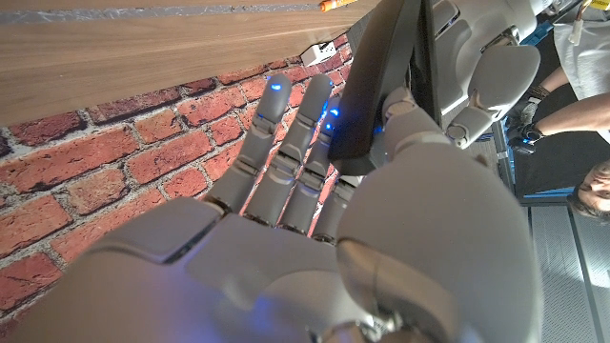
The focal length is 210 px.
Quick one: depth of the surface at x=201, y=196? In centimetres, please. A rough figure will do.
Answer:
52 cm
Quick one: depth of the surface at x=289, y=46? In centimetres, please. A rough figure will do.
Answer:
65 cm
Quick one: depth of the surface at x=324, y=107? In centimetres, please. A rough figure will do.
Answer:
13 cm
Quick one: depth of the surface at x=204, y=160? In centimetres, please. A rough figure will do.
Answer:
54 cm
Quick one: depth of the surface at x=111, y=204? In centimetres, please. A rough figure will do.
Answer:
42 cm
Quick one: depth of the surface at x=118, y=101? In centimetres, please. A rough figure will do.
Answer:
45 cm
